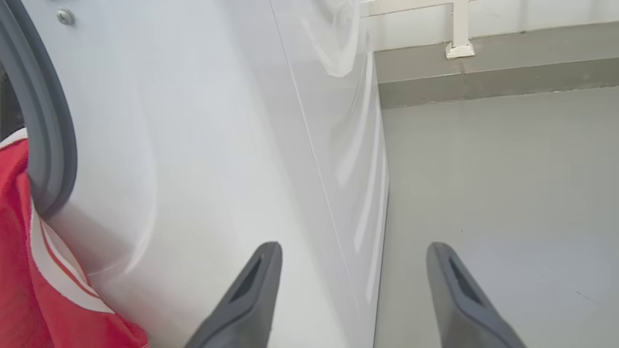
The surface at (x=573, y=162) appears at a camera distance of 58.9 cm.
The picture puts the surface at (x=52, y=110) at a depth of 23.2 cm.
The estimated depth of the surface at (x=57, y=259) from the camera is 27.7 cm.
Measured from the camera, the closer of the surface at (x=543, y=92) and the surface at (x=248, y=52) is the surface at (x=248, y=52).
